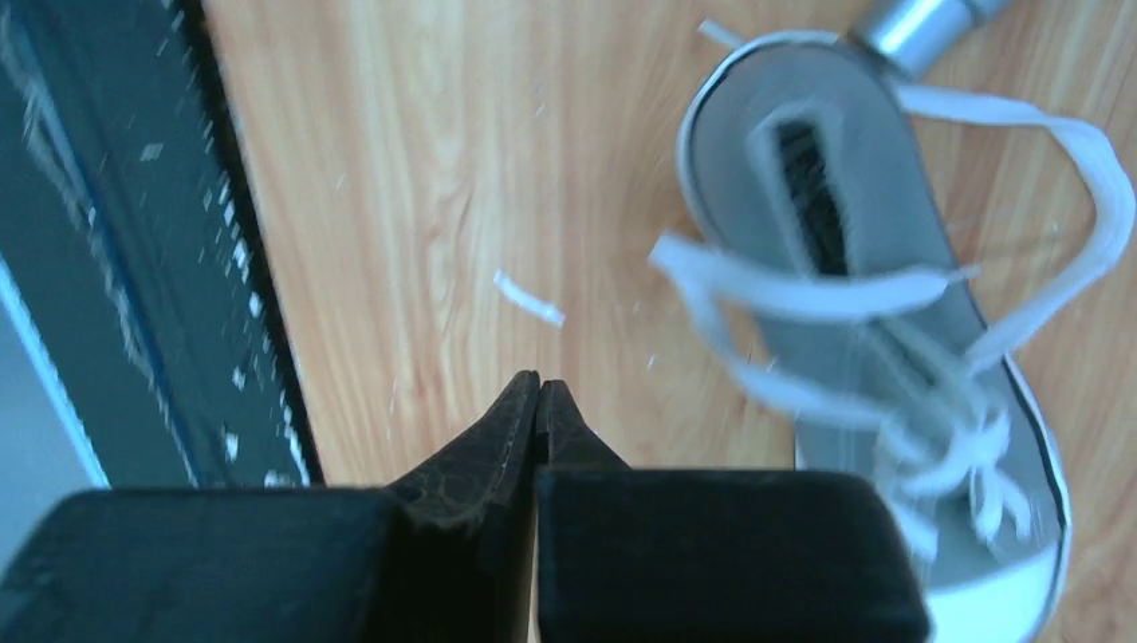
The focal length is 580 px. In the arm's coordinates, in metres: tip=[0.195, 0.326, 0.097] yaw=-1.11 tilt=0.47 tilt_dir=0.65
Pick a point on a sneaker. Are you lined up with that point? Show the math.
Sneaker: pixel (893, 381)
Going straight down, the gripper lands at: (571, 277)
Error right in the image ≈ 0.096 m
Error up in the image ≈ -0.005 m
Image right, in the arm's axes = (cos(yaw), sin(yaw)) = (cos(-1.11), sin(-1.11)) = (0.445, -0.896)
Image up, in the arm's axes = (-sin(yaw), cos(yaw)) = (0.896, 0.445)
Move = error right * image right + error up * image up = 0.096 * (0.445, -0.896) + (-0.005) * (0.896, 0.445) = (0.038, -0.088) m
Goal = tip + move = (0.195, 0.326) + (0.038, -0.088) = (0.233, 0.238) m
Distance to move = sqrt(0.038^2 + (-0.088)^2) = 0.096 m
Lined up (within 0.02 m)? 0.096 >= 0.02, so no
